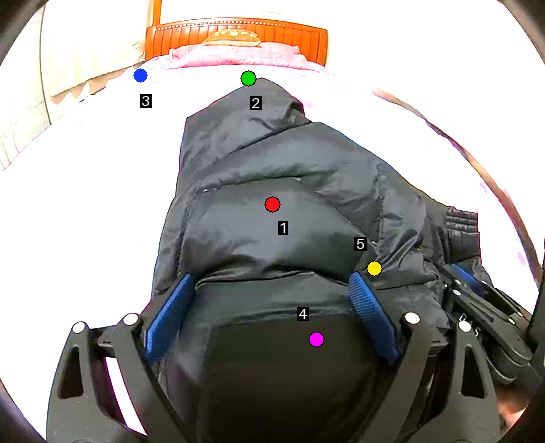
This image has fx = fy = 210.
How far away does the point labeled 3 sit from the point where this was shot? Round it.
79 centimetres

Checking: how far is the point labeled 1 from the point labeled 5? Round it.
7 centimetres

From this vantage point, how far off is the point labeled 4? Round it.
8 centimetres

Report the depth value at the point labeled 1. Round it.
11 centimetres

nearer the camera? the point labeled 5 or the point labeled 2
the point labeled 5

